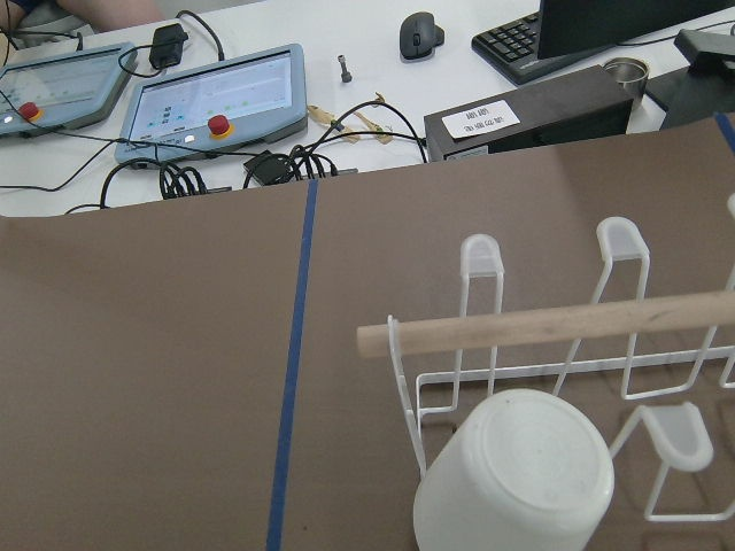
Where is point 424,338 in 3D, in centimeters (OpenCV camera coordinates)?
(2.3, 2.7, 22.0)

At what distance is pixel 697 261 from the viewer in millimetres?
418

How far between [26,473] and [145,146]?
1.684 feet

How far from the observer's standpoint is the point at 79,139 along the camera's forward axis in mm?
891

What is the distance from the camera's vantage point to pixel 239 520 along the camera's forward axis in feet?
1.181

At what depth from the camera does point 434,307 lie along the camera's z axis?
437 mm

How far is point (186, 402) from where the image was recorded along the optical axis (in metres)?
0.424

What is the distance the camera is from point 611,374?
0.374 metres

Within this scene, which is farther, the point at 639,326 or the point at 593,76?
the point at 593,76

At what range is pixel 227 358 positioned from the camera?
443 millimetres

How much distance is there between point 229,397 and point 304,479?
0.309ft

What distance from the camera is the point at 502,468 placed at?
0.636ft

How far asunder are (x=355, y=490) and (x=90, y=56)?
1.010m

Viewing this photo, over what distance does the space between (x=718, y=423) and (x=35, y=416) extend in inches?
20.29

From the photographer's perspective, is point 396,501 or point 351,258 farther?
point 351,258

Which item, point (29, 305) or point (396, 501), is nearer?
point (396, 501)

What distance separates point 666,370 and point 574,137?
13.44 inches

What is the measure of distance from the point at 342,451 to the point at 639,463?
0.194m

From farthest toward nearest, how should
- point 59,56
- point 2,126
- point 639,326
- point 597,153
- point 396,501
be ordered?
point 59,56
point 2,126
point 597,153
point 396,501
point 639,326

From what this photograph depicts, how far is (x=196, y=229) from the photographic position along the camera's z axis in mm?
547

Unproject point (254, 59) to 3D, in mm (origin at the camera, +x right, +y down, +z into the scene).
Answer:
(-191, -358, 884)

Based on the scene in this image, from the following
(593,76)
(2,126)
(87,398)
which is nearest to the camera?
(87,398)

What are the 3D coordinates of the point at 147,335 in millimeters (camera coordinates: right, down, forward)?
(-197, 55, 474)
